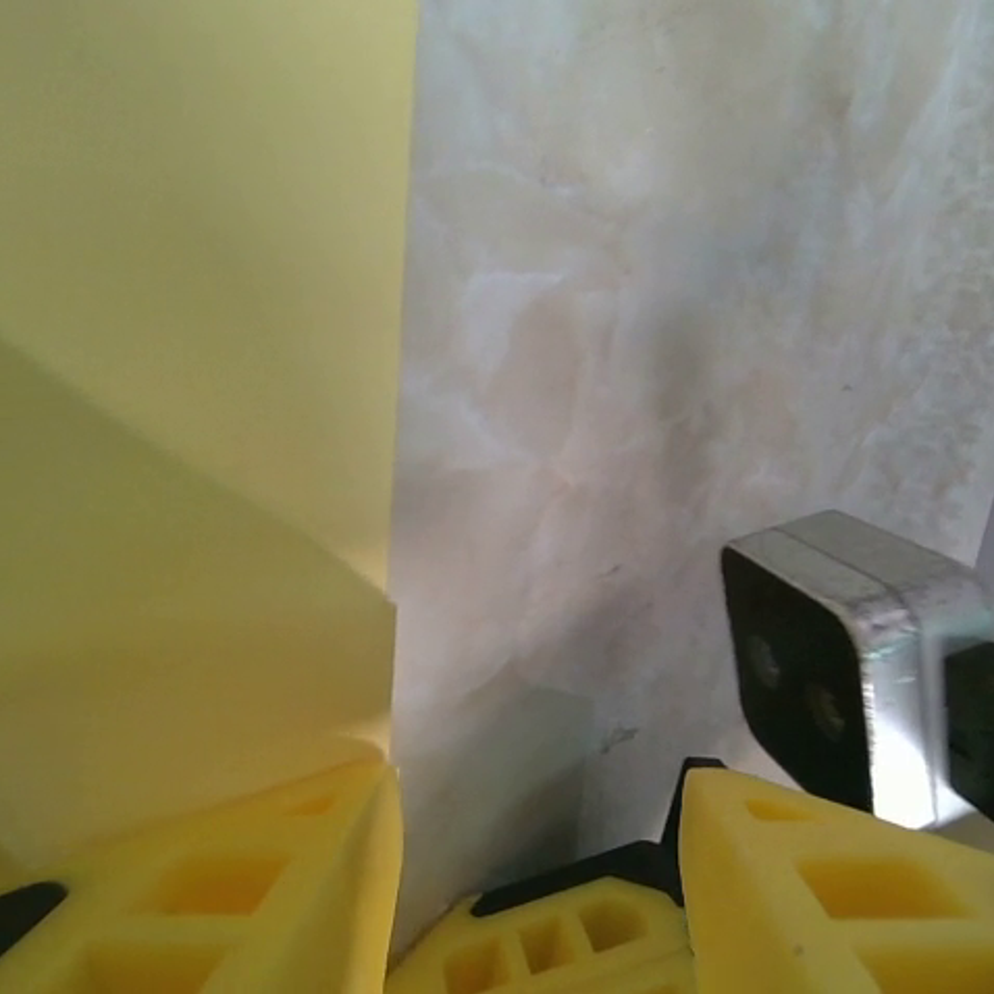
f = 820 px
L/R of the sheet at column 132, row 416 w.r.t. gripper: Left
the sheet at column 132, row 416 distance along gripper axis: 6 mm
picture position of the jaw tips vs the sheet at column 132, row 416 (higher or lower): Lower
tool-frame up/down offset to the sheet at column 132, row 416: Up 45 mm
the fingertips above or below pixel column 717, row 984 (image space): Above
